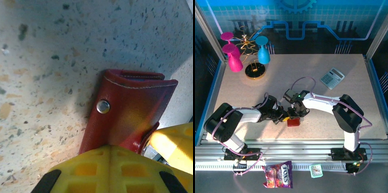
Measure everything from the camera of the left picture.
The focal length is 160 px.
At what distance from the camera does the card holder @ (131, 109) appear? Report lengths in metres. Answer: 0.084 metres
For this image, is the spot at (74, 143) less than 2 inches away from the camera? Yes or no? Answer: no
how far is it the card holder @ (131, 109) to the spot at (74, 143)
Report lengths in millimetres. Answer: 37 millimetres
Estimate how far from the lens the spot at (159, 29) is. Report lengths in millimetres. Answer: 92 millimetres
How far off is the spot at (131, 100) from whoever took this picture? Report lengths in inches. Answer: 3.1 inches
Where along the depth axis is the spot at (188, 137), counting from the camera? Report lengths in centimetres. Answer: 10.8 centimetres
